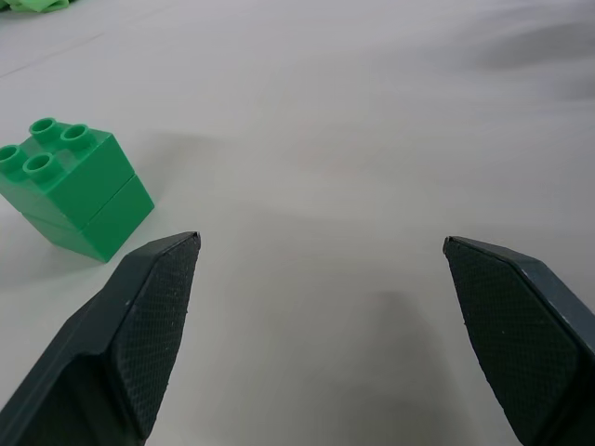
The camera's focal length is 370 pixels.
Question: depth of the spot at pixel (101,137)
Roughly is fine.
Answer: 5 inches

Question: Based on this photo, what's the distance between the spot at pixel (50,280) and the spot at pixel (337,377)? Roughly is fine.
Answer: 5 inches

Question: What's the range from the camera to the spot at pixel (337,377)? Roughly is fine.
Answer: 4 inches

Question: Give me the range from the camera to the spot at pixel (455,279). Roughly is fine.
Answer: 4 inches

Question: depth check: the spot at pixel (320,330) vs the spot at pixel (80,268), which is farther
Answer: The spot at pixel (80,268)

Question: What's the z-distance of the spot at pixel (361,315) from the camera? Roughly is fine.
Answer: 4 inches

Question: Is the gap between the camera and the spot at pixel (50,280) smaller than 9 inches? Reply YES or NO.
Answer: YES

